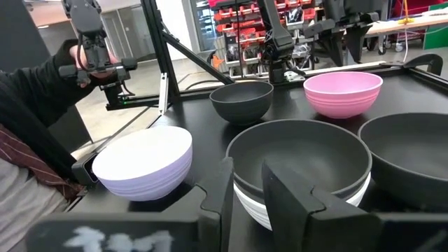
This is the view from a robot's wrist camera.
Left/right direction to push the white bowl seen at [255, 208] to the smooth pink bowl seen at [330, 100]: right.
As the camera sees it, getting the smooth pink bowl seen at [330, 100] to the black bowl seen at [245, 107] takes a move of 16.7 cm left, 1.2 cm down and 2.2 cm forward.
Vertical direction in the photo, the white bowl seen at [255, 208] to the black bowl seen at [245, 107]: up.
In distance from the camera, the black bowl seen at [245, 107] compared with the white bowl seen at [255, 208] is farther.
